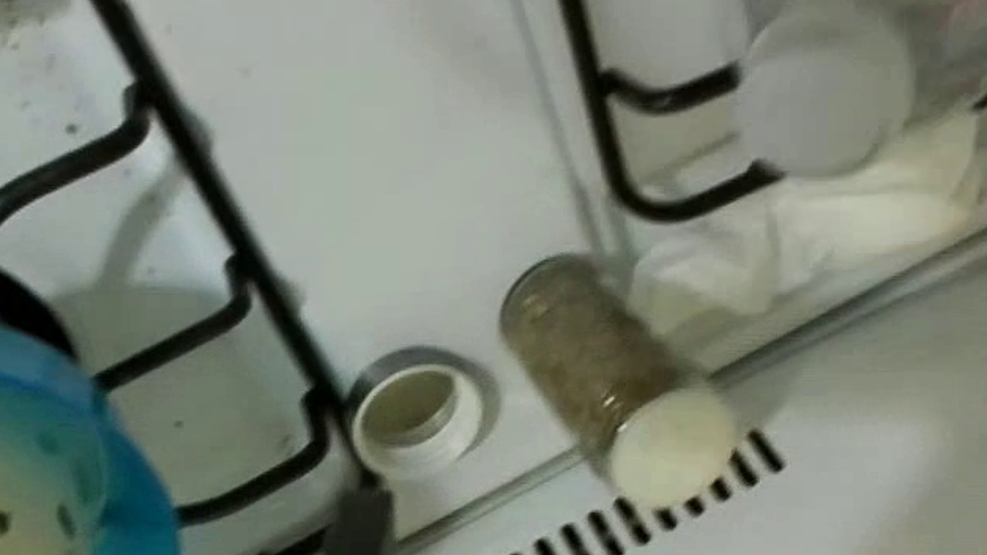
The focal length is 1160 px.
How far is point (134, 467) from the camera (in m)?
0.289
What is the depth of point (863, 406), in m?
0.426
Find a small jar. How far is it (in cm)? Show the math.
Location: (592, 360)
Edges: (566, 430), (660, 336)
Apparent size = √((660 − 566)² + (430 − 336)²) = 133 px
Real size ≈ 4.0 cm
Distance from the camera = focal length × real size / apparent size = 1160 × 4.0 / 133 = 34.9 cm
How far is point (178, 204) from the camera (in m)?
0.345
